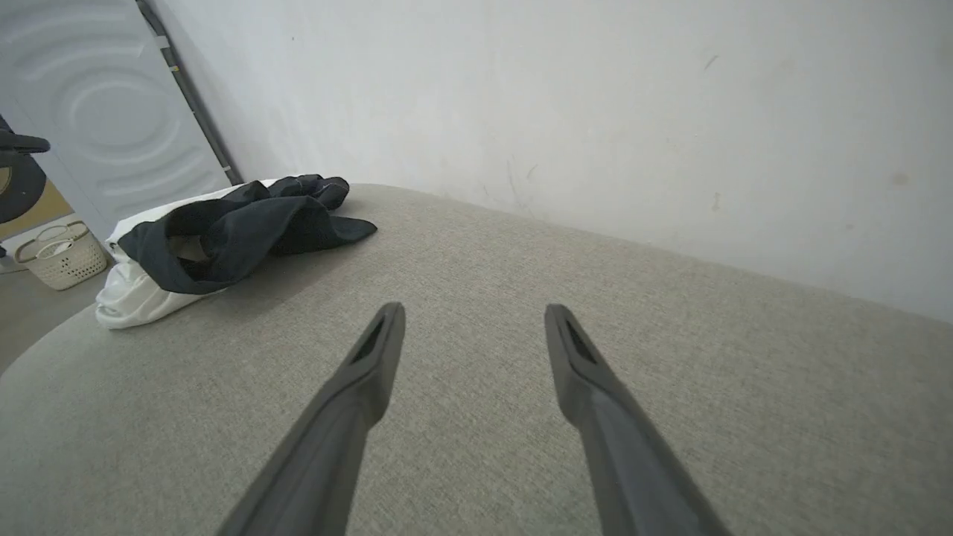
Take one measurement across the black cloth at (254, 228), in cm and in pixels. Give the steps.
True size ~ 20.9 cm
Endpoints: (143, 268), (344, 197)
Size in the image = sqrt((344 - 143)**2 + (268 - 197)**2) = 213 px
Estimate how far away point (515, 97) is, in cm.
46.3
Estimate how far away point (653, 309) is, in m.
0.235
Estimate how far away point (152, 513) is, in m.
0.174
